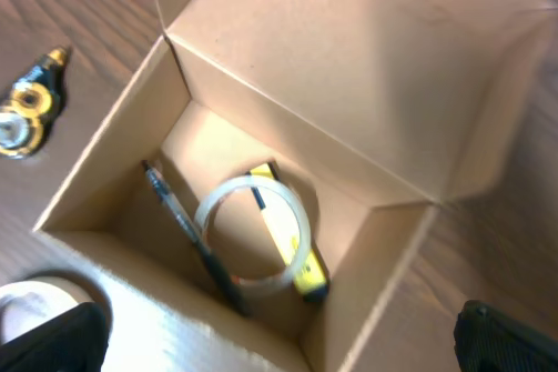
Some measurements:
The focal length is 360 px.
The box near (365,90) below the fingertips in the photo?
No.

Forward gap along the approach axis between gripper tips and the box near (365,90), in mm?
Still 157mm.

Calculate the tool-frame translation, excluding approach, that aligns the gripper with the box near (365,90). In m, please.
Go 0.053m to the right and 0.040m up.

